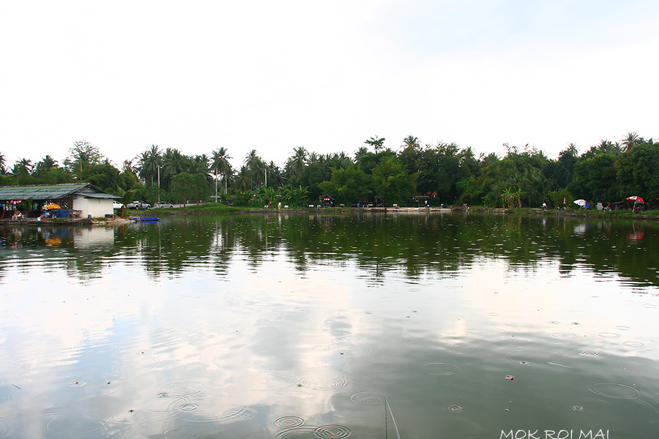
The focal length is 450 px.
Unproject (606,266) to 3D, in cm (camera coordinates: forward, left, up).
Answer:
(1323, -823, -140)

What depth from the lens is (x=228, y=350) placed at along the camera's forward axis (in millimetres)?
6121

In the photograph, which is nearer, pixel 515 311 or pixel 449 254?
pixel 515 311

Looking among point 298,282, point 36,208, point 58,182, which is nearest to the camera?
point 298,282

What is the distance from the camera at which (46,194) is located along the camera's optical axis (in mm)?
42438

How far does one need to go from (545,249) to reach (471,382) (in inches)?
574

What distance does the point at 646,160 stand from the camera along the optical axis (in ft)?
141

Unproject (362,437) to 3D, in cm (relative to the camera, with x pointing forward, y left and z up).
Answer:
(390, -29, -191)

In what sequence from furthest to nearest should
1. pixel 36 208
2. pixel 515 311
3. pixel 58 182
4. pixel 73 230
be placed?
pixel 58 182 > pixel 36 208 > pixel 73 230 > pixel 515 311

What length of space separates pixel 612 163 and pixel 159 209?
200 ft

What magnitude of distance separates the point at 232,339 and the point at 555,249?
15.3 m

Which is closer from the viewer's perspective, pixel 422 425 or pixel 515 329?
pixel 422 425

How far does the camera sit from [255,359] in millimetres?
5762

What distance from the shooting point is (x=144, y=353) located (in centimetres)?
607

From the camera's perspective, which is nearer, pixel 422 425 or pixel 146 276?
pixel 422 425

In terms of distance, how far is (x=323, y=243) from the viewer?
21.0 m

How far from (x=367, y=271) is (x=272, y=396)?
26.2ft

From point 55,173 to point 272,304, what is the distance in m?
70.4

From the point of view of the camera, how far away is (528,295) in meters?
9.40

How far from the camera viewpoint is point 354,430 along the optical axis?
13.2 feet

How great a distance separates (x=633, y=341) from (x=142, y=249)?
59.5 feet

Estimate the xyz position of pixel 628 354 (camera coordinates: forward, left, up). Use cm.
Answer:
(581, -390, -176)

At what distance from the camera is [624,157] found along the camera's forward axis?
4447cm
